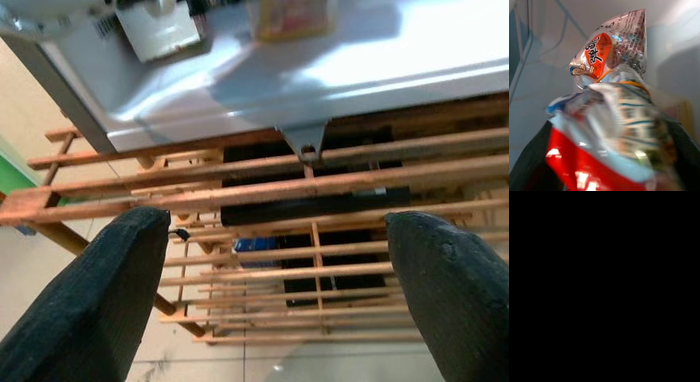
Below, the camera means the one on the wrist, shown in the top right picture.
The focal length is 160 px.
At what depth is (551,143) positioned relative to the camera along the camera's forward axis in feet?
0.199

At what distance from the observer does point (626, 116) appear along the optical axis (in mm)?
61

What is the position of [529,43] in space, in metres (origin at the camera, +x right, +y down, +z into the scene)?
(-0.116, -0.080, 0.245)

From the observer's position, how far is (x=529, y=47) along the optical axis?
0.244 metres

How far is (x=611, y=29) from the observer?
4.20 inches

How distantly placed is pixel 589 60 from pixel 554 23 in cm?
16.9

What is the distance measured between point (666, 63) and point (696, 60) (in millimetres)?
41

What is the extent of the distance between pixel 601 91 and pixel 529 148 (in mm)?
38

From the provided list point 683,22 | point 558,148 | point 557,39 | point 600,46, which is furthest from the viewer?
point 557,39

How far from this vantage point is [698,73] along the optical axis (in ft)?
0.512

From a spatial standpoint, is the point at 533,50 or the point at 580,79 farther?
the point at 533,50

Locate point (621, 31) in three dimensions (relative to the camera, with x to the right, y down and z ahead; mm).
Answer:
(11, -41, 104)

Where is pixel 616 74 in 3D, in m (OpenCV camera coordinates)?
(0.006, -0.010, 0.080)

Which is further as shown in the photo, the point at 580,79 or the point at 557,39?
the point at 557,39

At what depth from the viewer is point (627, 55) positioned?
9.6 cm

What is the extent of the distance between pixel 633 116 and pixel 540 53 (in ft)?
0.736

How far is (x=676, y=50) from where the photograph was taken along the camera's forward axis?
0.627 ft

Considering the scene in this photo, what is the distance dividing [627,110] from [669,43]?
0.175m

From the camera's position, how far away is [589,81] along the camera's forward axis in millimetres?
95

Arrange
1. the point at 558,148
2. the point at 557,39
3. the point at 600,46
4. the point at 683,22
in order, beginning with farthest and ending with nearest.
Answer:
the point at 557,39 → the point at 683,22 → the point at 600,46 → the point at 558,148

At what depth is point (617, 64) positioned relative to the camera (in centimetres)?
9.1

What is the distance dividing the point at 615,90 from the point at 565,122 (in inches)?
0.93

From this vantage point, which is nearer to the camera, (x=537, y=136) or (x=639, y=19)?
(x=537, y=136)
